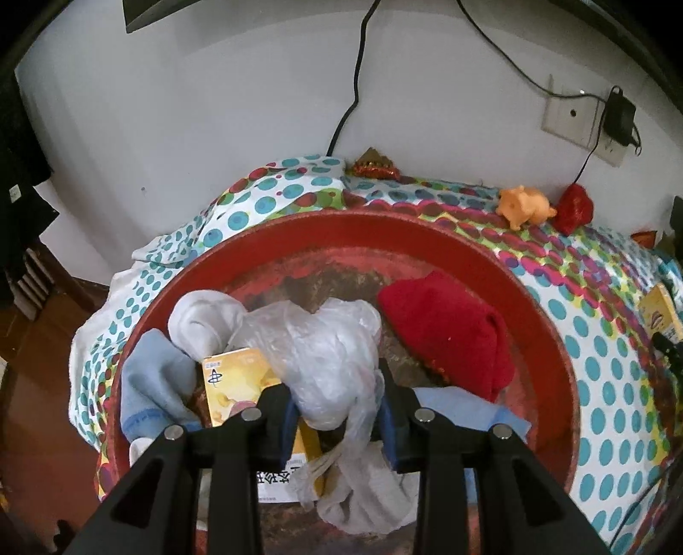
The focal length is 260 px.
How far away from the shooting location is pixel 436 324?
0.148m

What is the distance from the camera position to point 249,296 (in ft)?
0.717

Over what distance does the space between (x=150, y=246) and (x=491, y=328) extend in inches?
27.10

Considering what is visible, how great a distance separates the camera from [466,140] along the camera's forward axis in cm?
26.6

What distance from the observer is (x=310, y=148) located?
33.2 cm

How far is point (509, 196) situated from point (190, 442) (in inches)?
13.42

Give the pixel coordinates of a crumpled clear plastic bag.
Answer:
[325, 354]

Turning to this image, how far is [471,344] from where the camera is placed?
0.415ft

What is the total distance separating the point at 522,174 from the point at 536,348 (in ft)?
0.880

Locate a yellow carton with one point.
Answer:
[239,380]

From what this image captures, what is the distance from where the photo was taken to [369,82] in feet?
0.781

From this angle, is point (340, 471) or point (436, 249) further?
point (436, 249)

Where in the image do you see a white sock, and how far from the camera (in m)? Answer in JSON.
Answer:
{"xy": [201, 316], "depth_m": 0.146}

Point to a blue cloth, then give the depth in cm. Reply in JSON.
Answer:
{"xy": [154, 376], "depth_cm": 12.9}

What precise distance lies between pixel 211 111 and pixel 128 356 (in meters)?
0.359

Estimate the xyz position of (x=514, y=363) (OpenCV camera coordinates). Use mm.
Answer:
(134, 52, 160)

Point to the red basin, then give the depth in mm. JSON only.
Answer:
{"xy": [384, 222], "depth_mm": 217}

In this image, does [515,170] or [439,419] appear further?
[515,170]

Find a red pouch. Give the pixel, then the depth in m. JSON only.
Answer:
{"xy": [448, 333], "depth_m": 0.139}

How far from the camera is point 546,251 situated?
0.753ft

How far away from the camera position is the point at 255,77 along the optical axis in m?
0.248

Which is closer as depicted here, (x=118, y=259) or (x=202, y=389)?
(x=202, y=389)

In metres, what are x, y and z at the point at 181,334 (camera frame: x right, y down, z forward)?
(-0.098, 0.025, 0.144)
